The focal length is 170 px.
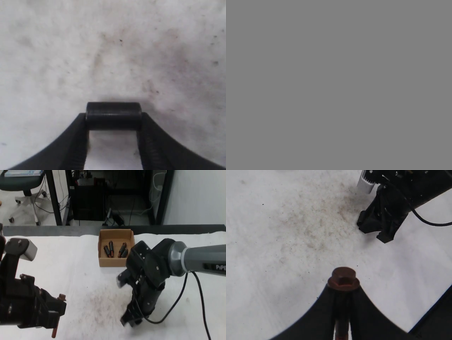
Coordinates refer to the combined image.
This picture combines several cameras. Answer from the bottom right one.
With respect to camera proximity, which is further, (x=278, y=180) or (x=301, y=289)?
(x=278, y=180)

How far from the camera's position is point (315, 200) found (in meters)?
0.363

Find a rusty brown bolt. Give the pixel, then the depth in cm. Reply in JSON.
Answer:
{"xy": [342, 287], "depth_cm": 10.1}

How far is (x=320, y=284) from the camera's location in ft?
1.009

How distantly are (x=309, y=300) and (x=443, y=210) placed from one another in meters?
0.454

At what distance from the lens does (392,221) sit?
29.7cm

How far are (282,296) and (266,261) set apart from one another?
63mm

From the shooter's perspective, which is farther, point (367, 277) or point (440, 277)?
point (440, 277)

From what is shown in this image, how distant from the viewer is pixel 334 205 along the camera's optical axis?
1.234ft

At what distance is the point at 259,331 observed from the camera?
9.96 inches

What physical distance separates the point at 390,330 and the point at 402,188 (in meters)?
0.253

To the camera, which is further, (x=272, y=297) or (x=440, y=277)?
(x=440, y=277)

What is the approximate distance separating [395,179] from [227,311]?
31.3 cm

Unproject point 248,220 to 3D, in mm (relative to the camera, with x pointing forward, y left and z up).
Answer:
(299, 154, 46)

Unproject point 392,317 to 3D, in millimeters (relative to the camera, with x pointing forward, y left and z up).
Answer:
(338, -102, -134)

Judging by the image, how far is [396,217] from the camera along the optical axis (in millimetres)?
302

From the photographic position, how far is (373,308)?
0.084 metres

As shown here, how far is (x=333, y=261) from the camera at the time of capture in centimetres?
33.1
